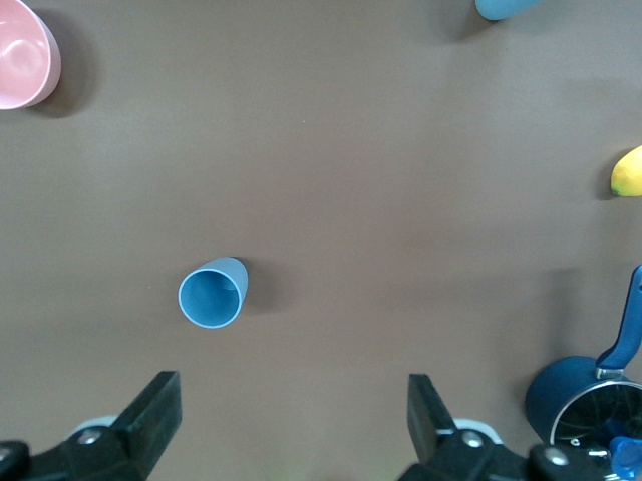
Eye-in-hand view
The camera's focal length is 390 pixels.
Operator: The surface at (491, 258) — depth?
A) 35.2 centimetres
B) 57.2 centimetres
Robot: B
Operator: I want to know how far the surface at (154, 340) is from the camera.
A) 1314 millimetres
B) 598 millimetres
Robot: B
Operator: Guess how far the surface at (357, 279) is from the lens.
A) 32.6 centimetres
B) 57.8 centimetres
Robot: B
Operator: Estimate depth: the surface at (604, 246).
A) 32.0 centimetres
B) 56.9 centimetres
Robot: B
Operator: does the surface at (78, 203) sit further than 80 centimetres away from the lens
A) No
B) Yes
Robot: A
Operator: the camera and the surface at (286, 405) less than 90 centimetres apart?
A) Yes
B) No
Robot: A
